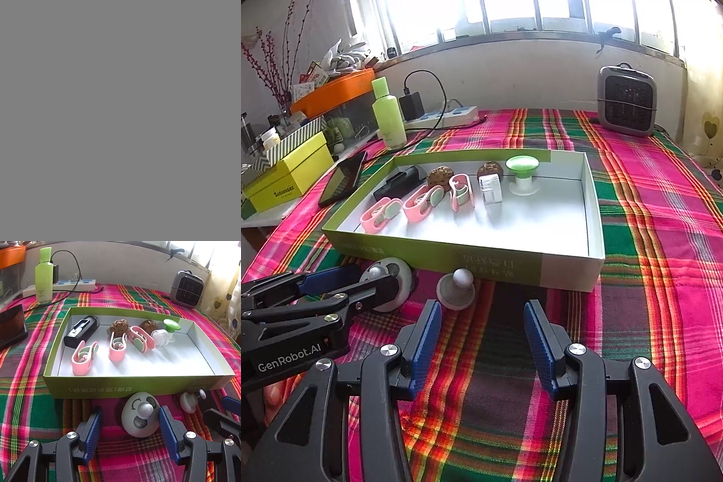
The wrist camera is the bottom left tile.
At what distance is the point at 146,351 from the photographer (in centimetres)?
20.0

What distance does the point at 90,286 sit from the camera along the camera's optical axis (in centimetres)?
37.1

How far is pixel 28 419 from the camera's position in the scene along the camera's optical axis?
10.4cm

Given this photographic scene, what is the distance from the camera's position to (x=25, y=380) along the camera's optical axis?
13.5cm

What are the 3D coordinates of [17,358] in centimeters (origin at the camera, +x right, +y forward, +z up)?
(-15.2, 15.6, 0.9)

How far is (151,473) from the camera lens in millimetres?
86

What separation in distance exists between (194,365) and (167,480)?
0.175 metres

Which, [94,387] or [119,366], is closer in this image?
[94,387]

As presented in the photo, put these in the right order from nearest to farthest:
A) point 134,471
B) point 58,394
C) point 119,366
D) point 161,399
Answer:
point 134,471 < point 58,394 < point 161,399 < point 119,366

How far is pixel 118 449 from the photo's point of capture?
0.101m

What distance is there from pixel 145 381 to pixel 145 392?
0.013 metres

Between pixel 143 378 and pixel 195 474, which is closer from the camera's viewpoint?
pixel 195 474

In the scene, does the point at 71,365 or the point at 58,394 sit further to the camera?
the point at 71,365

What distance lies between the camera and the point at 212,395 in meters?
0.160

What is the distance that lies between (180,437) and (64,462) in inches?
2.75

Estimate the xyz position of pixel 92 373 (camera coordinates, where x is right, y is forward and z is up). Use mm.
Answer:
(-33, 155, -14)

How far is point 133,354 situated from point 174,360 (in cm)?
6.5

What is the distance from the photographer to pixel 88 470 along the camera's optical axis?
0.083 m

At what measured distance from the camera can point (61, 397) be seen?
4.81 inches

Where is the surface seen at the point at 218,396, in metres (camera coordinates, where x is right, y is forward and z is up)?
(0.148, 0.160, -0.050)

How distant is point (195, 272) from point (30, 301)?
765 millimetres

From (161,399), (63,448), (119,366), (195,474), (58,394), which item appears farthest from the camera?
(119,366)

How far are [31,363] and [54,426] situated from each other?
0.094m
